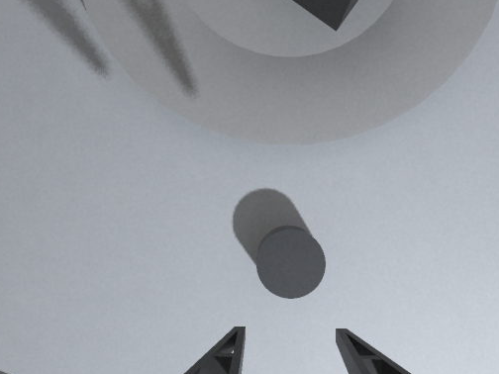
From the hand's current position, the spot at <377, 63> is to the right.
Measured from the fingertips, the cylinder is 8.4 cm away.
Counting only the direction the gripper points, the spot at <377, 63> is ahead of the jaw tips by 9.7 cm.
